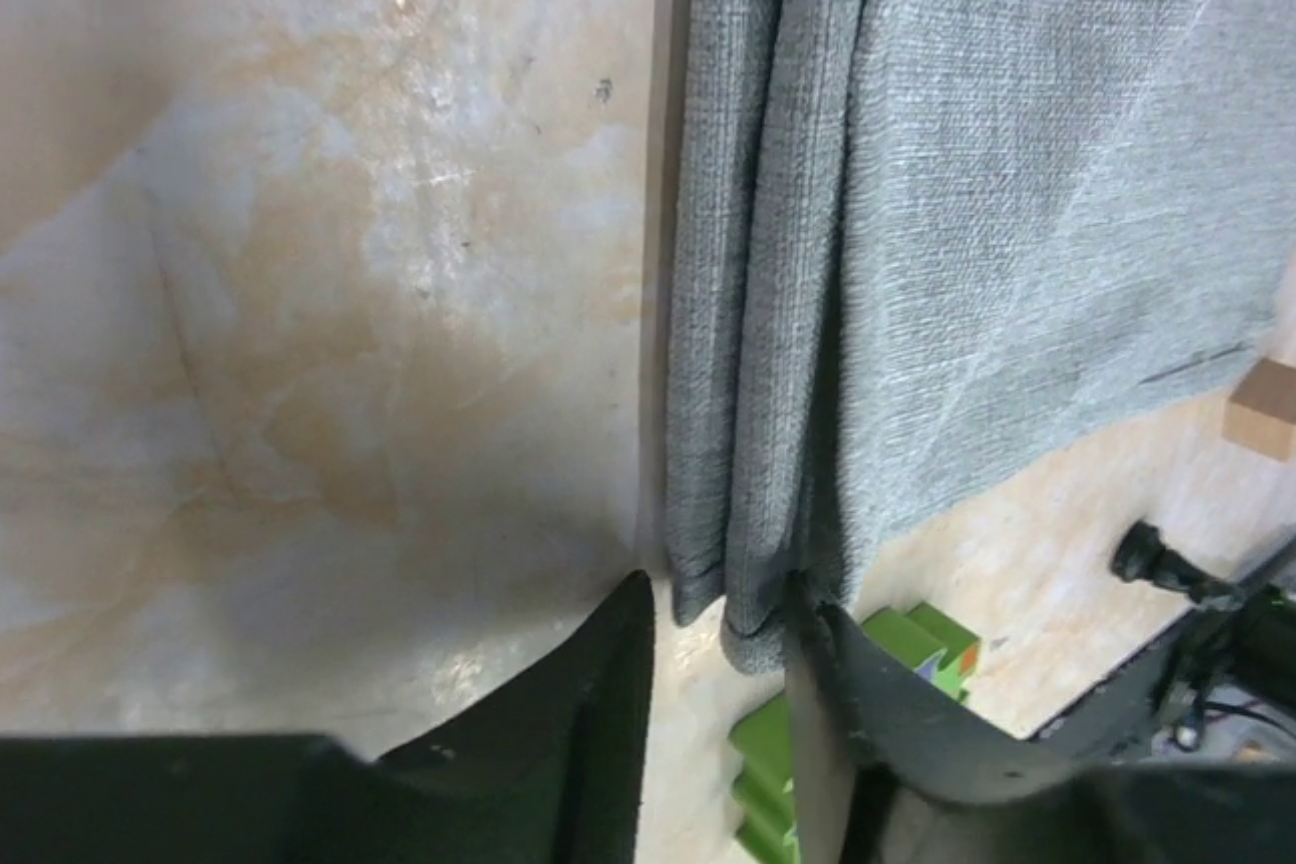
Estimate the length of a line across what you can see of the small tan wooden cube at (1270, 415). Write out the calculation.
Actual span ≈ 3.3 cm
Endpoints: (1257, 450), (1290, 368)
Span in pixels = √((1290 - 1257)² + (450 - 368)²) = 88 px
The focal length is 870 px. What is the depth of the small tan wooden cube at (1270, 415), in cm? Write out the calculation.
Depth = focal length × actual span / span in pixels = 870 × 3.3 / 88 = 32.6 cm
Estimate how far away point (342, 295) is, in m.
0.095
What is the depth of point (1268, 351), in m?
0.336
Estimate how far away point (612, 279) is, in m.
0.118
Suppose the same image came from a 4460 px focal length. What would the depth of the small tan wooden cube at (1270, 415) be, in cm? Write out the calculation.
Depth = focal length × actual span / span in pixels = 4460 × 3.3 / 88 = 167.2 cm
